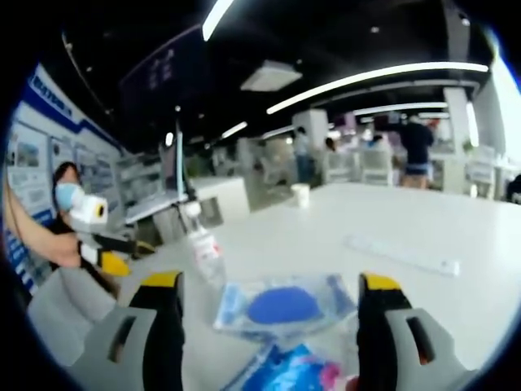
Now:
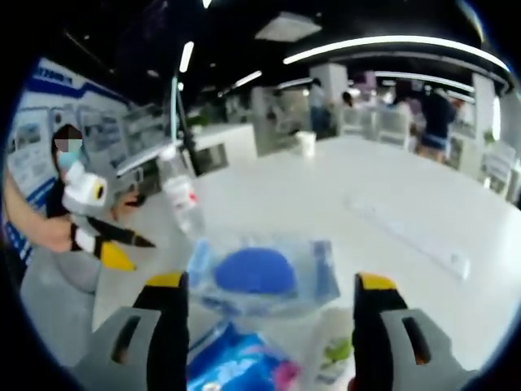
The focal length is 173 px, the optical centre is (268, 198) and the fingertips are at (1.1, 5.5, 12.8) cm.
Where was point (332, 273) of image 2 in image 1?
[346, 295]
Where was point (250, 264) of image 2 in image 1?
[277, 300]
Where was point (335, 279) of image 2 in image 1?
[350, 299]
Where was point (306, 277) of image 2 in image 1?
[326, 302]
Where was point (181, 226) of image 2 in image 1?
[206, 274]
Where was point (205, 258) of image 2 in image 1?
[236, 300]
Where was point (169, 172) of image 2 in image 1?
[193, 223]
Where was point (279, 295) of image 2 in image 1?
[308, 319]
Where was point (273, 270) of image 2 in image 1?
[297, 302]
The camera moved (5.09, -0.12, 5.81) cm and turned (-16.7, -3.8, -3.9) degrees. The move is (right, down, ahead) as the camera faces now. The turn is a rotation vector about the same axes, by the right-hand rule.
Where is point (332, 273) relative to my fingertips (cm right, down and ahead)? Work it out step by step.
Same point in image 1: (346, 295)
Lens distortion: too large to triangulate
Depth ~ 18.3 cm
Right of the camera ~ 7.6 cm
Down from the camera ~ 9.0 cm
From the fingertips = (right, down, depth) - fingertips = (7.6, 9.0, 18.3) - (1.1, 5.5, 12.8) = (6.5, 3.5, 5.5) cm
Between the fingers? no
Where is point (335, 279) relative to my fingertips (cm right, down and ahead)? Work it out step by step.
Same point in image 1: (350, 299)
Lens distortion: too large to triangulate
Depth ~ 17.3 cm
Right of the camera ~ 7.7 cm
Down from the camera ~ 9.3 cm
From the fingertips = (right, down, depth) - fingertips = (7.7, 9.3, 17.3) - (1.1, 5.5, 12.8) = (6.6, 3.8, 4.5) cm
Between the fingers? no
